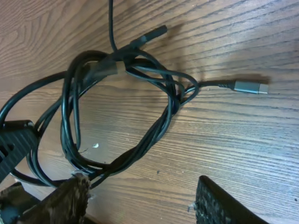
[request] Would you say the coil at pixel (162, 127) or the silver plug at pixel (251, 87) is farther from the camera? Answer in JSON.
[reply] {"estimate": "coil"}
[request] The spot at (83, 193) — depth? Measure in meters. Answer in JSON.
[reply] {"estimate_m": 0.083}
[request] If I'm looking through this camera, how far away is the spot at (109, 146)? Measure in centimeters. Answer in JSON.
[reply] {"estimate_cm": 35.7}
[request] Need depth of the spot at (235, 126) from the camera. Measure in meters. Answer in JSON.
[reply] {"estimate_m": 0.211}
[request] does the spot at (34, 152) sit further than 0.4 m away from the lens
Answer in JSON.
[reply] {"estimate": false}
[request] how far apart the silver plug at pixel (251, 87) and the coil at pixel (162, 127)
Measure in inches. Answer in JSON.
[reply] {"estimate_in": 4.0}
